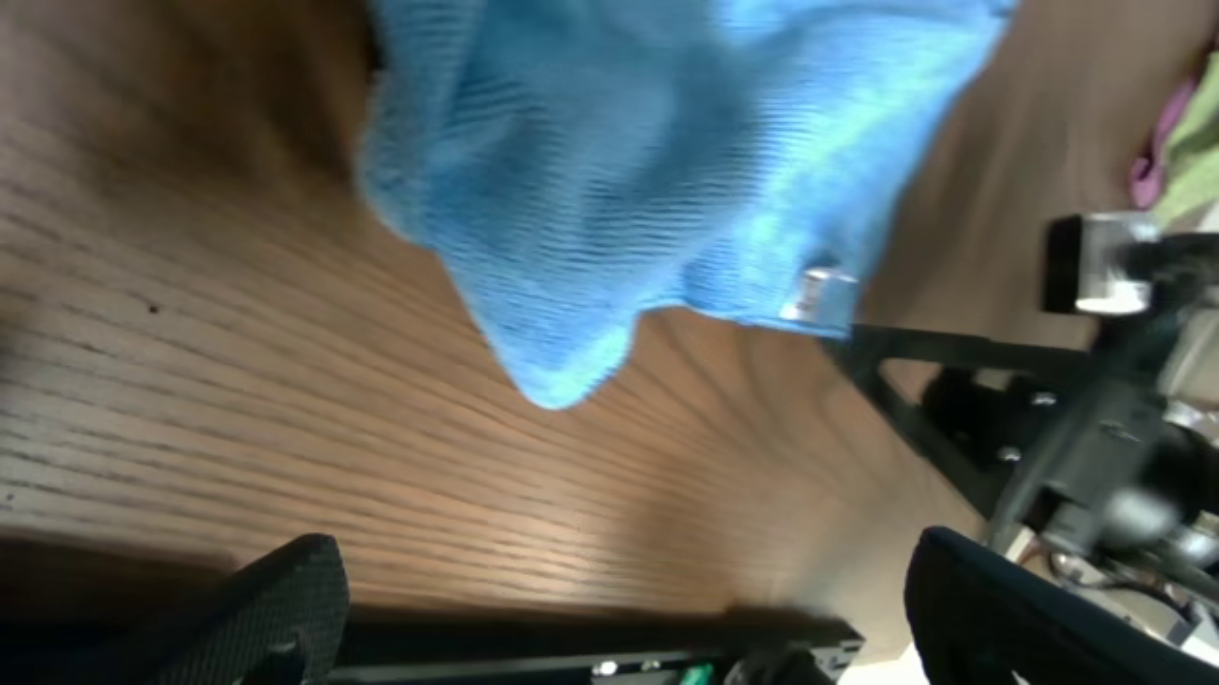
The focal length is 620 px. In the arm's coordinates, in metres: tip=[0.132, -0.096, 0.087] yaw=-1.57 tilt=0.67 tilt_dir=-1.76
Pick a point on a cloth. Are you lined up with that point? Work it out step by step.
Cloth: at (640, 155)
Going straight down, the gripper lands at: (375, 306)
Error right in the image: about 0.057 m
Error up in the image: about 0.038 m
Image right, in the arm's axes = (cos(yaw), sin(yaw)) = (cos(-1.57), sin(-1.57)) = (0.001, -1.000)
Image up, in the arm's axes = (-sin(yaw), cos(yaw)) = (1.000, 0.001)
Move = error right * image right + error up * image up = 0.057 * (0.001, -1.000) + 0.038 * (1.000, 0.001) = (0.038, -0.057) m
Target = tip + move = (0.132, -0.096) + (0.038, -0.057) = (0.170, -0.153) m
Length of the move = sqrt(0.038^2 + (-0.057)^2) = 0.069 m
Lined up (within 0.02 m)? 0.069 >= 0.02, so no
